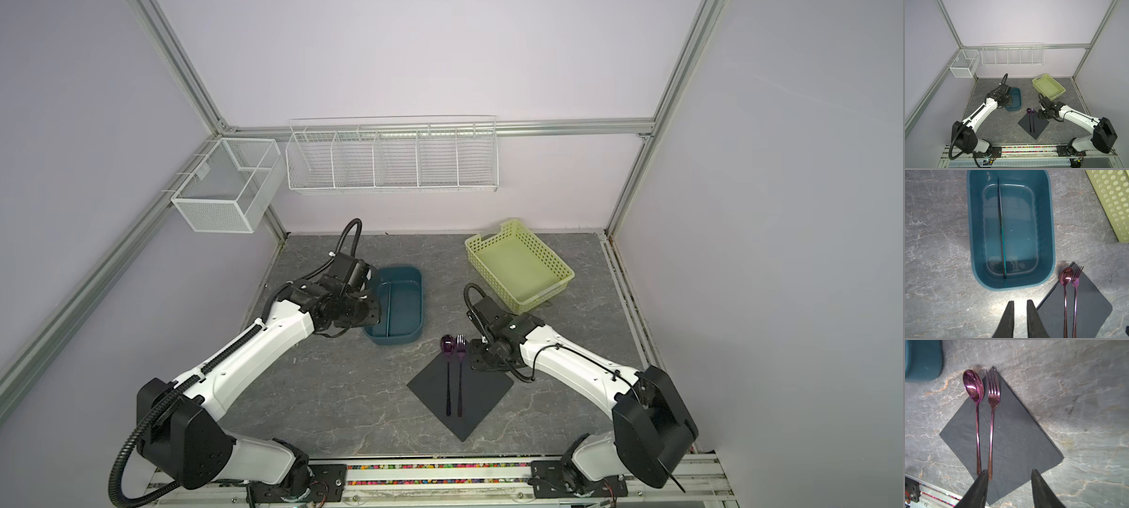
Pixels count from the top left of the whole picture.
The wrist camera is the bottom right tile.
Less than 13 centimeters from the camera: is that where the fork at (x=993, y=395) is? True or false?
false
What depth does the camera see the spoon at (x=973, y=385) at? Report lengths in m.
Somewhere near 0.16 meters.
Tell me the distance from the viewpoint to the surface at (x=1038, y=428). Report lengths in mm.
169 millimeters or so.
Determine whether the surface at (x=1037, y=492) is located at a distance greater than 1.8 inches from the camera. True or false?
true
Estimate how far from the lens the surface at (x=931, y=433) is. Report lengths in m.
I'd estimate 0.23 meters.
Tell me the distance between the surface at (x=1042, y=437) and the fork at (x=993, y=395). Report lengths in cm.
Looks like 11 centimeters.
